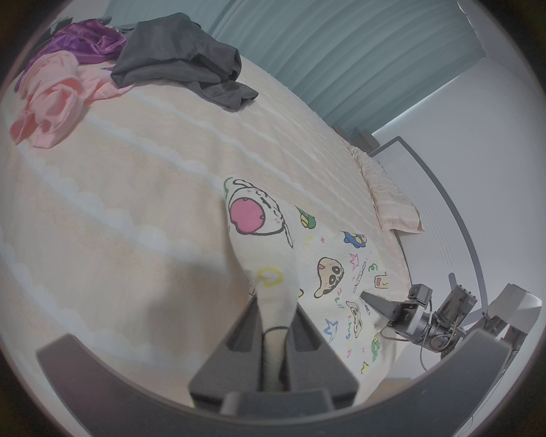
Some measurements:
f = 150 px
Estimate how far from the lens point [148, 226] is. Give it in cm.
8.8 centimetres
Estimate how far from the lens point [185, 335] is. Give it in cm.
7.3 centimetres
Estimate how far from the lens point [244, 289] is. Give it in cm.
11.5 centimetres
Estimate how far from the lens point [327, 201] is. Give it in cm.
28.8 centimetres
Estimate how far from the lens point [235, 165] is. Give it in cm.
16.9 centimetres
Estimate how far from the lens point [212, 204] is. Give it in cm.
12.9 centimetres
